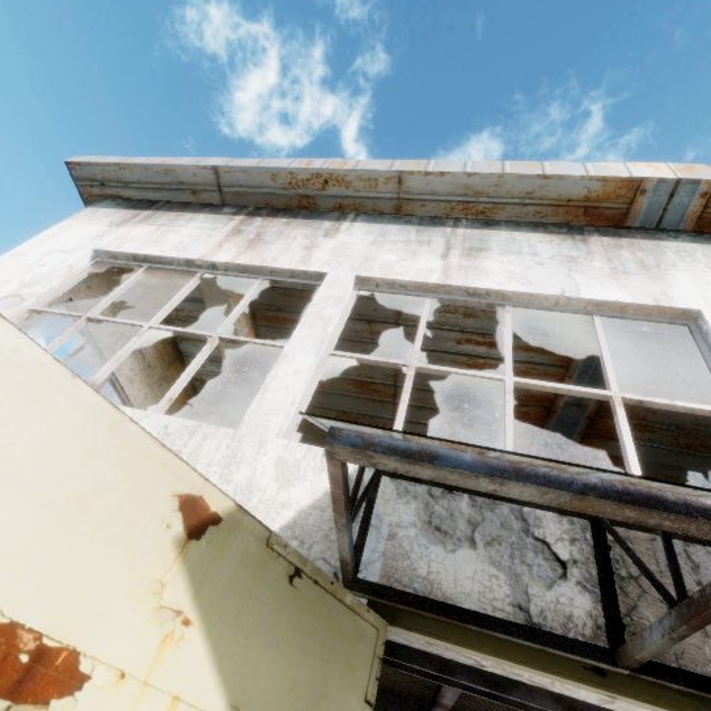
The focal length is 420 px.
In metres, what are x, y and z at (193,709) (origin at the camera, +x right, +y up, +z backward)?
(-0.58, -1.25, -1.44)

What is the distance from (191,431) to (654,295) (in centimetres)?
503

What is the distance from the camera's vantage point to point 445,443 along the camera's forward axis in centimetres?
137

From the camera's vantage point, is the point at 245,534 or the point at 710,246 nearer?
the point at 245,534

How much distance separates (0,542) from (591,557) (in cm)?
302

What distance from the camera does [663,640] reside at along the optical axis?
73.2 inches

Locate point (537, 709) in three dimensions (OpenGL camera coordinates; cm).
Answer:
(112, -219, -260)

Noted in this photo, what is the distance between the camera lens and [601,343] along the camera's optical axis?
14.6 ft

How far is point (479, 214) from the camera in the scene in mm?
6510

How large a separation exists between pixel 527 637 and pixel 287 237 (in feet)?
18.0

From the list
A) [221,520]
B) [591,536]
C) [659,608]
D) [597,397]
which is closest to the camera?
[221,520]

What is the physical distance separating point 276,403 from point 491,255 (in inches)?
140

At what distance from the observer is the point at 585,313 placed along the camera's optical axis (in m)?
4.85

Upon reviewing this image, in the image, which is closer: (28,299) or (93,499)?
(93,499)

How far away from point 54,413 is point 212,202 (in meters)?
6.83

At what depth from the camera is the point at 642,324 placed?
15.6 feet

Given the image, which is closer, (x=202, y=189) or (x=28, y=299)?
(x=28, y=299)

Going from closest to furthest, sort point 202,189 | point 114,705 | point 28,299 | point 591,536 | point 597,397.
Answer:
1. point 114,705
2. point 591,536
3. point 597,397
4. point 28,299
5. point 202,189

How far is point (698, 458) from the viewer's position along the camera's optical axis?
28.0 ft

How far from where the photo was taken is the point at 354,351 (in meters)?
8.93

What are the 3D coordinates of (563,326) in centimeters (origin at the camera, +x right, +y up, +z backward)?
(359, 49, -744)

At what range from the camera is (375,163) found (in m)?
6.65

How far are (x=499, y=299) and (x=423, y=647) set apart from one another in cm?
375
